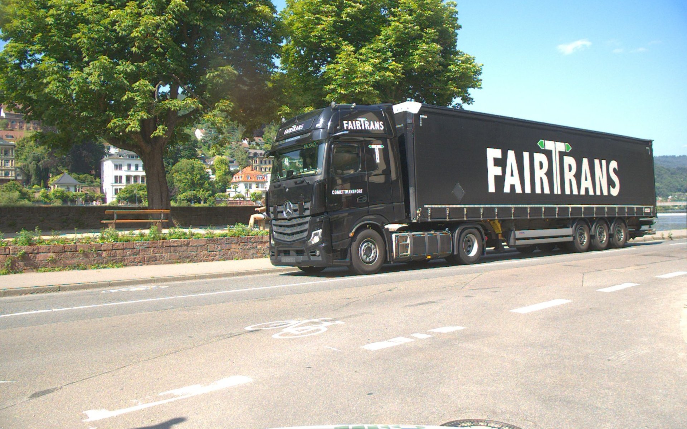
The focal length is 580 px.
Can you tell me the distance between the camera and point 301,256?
1366cm

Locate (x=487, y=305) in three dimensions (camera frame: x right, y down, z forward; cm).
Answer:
(214, 139, 891)

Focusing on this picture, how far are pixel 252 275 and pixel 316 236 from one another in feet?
8.23

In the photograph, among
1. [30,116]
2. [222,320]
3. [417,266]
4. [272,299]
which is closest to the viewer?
[222,320]

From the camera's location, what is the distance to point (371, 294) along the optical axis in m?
10.1

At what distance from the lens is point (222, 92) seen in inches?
881

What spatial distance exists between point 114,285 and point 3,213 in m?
12.8

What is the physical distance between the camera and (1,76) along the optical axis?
2411cm

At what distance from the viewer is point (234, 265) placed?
1604 cm

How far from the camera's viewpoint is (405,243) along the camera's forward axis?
14.2 meters

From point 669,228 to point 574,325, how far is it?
34327 mm

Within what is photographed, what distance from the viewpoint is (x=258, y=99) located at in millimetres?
24515

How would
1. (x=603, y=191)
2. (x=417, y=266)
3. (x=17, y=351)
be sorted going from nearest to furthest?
(x=17, y=351) < (x=417, y=266) < (x=603, y=191)

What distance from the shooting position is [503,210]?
651 inches

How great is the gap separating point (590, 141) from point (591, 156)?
50 cm

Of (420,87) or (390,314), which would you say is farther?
(420,87)

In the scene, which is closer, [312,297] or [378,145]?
[312,297]

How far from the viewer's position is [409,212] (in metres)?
14.4

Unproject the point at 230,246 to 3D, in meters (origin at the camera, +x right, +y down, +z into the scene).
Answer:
(-3.64, 1.03, 17.80)

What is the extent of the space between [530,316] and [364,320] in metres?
2.33

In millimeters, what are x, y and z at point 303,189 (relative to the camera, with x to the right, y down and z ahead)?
(-1052, -475, 13502)

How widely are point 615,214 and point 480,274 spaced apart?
35.5ft

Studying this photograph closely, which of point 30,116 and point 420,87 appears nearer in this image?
point 30,116
